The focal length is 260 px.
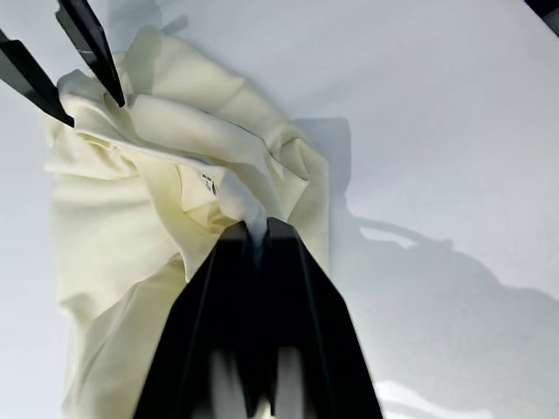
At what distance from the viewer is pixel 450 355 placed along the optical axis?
15.1cm

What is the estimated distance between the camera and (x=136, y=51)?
22.7 centimetres

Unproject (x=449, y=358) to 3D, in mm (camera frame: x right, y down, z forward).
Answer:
(95, 77, 151)

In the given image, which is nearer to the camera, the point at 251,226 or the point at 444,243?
the point at 251,226

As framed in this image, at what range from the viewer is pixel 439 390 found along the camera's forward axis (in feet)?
0.491

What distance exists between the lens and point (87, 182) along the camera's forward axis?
0.211 metres

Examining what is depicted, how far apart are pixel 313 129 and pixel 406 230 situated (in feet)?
0.323

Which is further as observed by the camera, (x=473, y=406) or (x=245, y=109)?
(x=245, y=109)

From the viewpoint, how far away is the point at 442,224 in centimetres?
16.7

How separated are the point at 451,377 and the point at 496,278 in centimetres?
6.3

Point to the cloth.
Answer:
(236, 195)

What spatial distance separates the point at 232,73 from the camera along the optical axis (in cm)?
22.0

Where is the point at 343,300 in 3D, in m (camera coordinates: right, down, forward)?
(0.015, 0.019, 0.064)

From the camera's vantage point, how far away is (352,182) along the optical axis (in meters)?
0.182

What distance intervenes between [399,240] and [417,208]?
2.4 cm

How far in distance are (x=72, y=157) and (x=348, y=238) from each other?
206mm

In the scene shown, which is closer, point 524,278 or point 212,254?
point 212,254

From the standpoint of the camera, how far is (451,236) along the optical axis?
0.538 ft
